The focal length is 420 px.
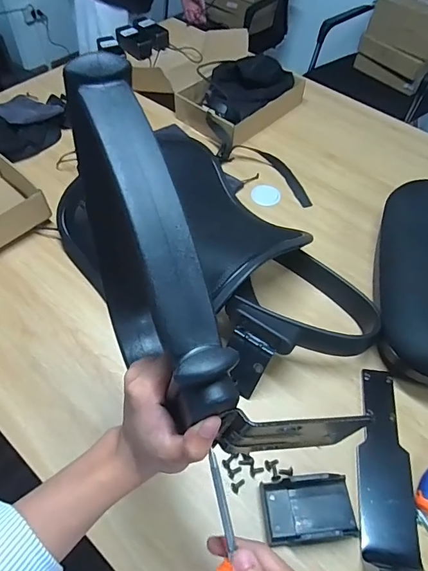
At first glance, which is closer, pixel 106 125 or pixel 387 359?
pixel 106 125

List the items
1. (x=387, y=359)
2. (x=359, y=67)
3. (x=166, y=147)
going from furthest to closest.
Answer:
(x=359, y=67) → (x=166, y=147) → (x=387, y=359)

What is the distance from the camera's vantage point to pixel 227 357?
26.5 centimetres

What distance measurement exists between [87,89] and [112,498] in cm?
30.6

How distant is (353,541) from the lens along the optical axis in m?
0.57

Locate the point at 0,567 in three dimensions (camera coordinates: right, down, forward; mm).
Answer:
(-159, 209, 309)

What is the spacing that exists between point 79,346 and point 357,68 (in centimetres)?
194.6

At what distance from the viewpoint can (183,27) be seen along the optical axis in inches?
54.73

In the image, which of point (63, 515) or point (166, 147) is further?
point (166, 147)

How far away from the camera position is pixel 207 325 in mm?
273

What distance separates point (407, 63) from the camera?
5.859ft

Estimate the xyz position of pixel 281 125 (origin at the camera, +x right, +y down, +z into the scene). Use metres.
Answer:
(0.183, -0.435, 1.134)

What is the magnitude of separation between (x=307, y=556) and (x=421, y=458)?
0.750 ft

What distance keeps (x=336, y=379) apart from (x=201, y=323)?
517 millimetres

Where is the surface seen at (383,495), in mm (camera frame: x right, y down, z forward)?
(245, 303, 602)

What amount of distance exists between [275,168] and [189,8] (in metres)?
1.32

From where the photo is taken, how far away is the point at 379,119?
114.2 cm

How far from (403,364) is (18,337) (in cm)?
67.3

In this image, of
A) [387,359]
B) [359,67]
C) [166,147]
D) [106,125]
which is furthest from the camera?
[359,67]

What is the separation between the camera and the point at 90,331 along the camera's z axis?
0.75 meters

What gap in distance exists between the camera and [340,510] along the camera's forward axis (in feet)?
1.95

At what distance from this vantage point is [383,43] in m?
1.82

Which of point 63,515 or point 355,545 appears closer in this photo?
point 63,515
